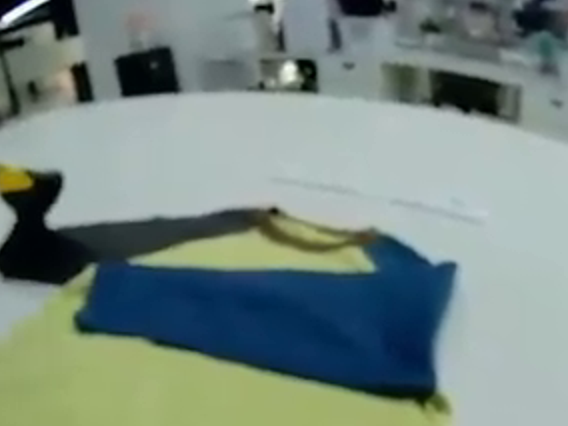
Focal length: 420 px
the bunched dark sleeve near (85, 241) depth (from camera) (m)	0.47
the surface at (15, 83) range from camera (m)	4.98
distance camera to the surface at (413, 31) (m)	4.77
